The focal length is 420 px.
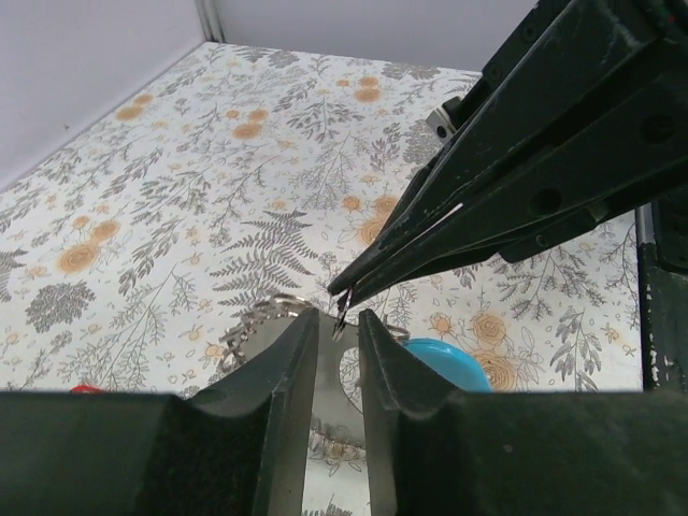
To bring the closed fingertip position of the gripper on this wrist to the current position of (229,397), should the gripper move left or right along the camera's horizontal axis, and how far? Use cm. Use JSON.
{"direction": "left", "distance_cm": 1.7}

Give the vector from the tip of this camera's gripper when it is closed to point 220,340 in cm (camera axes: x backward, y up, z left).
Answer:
(-20.4, -4.6, 10.3)

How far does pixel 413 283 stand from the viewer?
0.380 meters

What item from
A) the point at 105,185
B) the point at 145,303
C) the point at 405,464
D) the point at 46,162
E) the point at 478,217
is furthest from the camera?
the point at 46,162

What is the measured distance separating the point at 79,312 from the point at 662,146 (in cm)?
43.6

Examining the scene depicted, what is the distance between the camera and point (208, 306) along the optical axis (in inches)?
14.86

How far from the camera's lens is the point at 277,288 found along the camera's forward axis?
386mm

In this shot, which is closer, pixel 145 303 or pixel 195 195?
pixel 145 303

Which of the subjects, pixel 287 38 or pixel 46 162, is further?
pixel 287 38

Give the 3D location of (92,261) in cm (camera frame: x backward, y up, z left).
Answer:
(-42.4, 0.2, 25.9)

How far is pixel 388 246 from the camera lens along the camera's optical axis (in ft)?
0.479

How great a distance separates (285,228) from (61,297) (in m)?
0.223

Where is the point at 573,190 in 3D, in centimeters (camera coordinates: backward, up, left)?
(-12.1, 2.1, -6.6)

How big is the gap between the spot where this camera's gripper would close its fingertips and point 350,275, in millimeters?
15

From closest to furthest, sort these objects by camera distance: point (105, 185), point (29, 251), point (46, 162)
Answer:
point (29, 251), point (105, 185), point (46, 162)

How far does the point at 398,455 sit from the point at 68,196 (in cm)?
57.1

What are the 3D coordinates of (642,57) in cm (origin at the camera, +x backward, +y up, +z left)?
(-10.4, 5.2, -7.5)

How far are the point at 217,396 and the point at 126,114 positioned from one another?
0.669 meters

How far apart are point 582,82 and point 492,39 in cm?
63.6

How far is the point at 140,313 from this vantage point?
37.8 cm

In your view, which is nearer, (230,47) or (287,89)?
(287,89)

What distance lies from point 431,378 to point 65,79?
70.7 centimetres

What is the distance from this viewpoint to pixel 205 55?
2.406 feet

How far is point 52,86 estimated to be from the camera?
56.8cm

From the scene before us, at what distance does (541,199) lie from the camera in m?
0.128

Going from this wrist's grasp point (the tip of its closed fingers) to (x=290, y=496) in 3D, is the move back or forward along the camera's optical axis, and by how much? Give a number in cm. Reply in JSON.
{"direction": "back", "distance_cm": 7.0}

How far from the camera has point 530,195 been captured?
12.7 cm
